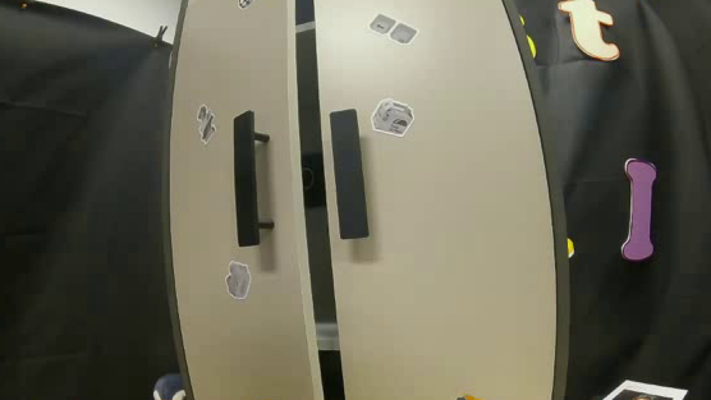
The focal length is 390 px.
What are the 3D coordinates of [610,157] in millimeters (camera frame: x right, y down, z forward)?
(634, -159, 806)

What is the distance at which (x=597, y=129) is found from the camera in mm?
818

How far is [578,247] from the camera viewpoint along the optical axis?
31.90 inches

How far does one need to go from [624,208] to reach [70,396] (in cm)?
146.9

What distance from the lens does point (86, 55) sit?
66.0 centimetres

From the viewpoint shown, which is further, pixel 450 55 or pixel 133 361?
pixel 133 361

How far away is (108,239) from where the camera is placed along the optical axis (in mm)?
706

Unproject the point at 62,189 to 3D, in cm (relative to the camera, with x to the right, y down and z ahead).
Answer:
(-63.3, -6.8, 65.2)

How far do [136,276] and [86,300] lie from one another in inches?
5.58

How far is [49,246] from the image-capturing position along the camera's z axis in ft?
2.068

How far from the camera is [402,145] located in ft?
1.235

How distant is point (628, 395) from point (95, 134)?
1.179m

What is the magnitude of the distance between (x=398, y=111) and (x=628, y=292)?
823 mm

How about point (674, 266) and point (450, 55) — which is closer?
point (450, 55)

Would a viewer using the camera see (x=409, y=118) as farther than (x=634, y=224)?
No

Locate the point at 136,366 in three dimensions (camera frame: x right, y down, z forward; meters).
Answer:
(-0.521, 0.411, 0.713)

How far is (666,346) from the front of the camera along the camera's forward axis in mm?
709

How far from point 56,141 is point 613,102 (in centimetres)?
133.9

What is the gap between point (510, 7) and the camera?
40.0 cm

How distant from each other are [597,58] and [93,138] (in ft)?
4.143

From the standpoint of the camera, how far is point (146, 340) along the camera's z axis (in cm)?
73.2
